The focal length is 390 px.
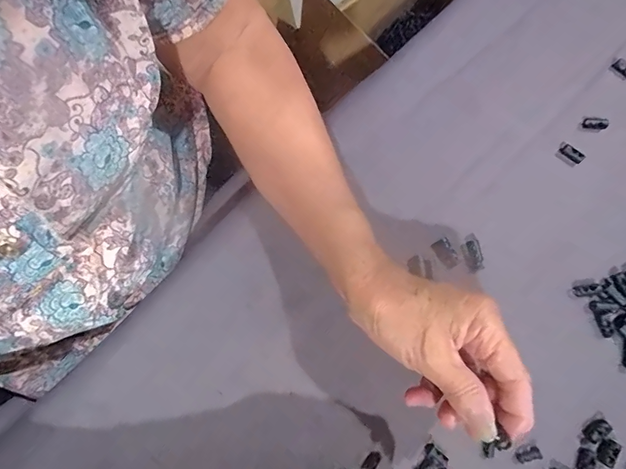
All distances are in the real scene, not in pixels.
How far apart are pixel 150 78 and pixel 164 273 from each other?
0.623 ft

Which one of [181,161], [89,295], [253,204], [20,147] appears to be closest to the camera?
[20,147]

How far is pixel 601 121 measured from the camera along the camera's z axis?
0.352 meters

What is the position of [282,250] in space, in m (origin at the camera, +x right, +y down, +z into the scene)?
(-0.025, 0.013, 0.316)

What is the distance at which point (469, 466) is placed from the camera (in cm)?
28.4

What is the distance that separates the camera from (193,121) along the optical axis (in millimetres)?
395

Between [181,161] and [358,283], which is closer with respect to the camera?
[358,283]

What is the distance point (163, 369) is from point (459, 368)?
20.6 centimetres

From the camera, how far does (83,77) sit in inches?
7.94

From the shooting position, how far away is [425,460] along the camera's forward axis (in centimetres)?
27.9

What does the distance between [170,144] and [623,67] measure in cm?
43.2

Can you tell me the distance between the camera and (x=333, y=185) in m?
0.270

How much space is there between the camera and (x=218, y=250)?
311 millimetres

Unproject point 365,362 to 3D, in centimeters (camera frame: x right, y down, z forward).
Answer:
(4.0, 9.8, 29.9)

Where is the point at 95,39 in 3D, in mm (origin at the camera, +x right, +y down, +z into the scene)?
(-115, -103, 203)

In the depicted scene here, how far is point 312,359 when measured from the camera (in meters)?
0.297

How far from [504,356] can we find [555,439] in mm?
122

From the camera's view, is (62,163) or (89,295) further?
(89,295)

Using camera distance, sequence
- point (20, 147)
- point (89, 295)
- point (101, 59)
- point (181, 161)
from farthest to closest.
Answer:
point (181, 161) → point (89, 295) → point (101, 59) → point (20, 147)

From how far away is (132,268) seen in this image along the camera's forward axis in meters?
0.329

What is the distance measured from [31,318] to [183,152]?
0.193 metres

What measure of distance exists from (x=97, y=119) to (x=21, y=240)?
7.8 cm

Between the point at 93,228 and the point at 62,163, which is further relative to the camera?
the point at 93,228
